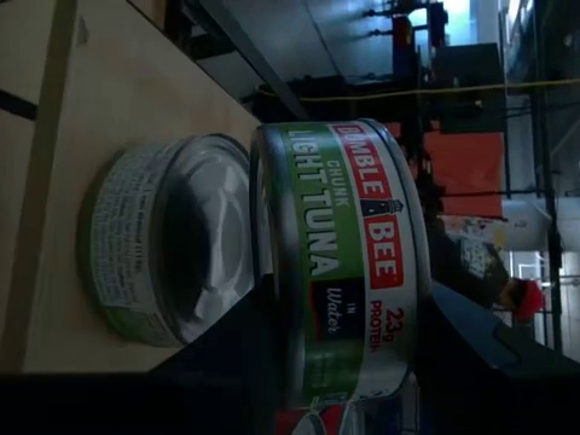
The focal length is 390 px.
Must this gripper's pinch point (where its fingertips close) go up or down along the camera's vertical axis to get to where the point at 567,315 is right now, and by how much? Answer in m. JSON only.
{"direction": "down", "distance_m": 0.947}

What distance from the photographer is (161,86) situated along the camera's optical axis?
6.86 inches

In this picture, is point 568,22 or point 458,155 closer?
point 458,155

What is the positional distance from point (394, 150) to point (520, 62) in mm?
3992

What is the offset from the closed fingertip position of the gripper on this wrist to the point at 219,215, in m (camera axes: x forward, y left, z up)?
(0.048, 0.042, 0.020)

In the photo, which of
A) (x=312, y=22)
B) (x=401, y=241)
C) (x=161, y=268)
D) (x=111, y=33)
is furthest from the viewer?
(x=312, y=22)

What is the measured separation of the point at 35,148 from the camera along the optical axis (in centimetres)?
12.9

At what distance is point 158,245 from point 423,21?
354.7 centimetres

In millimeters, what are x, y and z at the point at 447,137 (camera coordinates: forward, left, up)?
(2711, -1107, 564)

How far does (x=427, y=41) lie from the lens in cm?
301.3

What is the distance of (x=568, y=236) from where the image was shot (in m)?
3.109

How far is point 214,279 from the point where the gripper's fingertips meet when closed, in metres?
0.063

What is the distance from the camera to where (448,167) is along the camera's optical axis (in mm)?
2740

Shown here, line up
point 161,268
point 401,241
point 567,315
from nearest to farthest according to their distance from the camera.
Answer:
point 401,241
point 161,268
point 567,315

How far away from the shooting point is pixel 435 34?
312.0 centimetres

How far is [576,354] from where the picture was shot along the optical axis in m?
3.629

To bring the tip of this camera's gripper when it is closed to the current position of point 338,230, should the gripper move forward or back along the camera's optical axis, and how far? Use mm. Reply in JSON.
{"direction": "back", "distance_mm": 26}

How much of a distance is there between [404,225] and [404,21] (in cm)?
345.9

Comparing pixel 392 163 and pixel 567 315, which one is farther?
pixel 567 315

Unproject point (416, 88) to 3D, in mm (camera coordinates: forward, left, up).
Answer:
(2607, -850, 866)

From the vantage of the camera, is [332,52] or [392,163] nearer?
[392,163]

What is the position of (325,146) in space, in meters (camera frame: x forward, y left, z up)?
(0.092, -0.008, 0.017)

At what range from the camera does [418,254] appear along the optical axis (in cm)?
8.5

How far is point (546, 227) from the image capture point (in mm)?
3147

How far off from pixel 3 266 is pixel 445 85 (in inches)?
115.30

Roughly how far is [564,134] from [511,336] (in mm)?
4046

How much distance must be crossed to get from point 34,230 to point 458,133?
9.596 feet
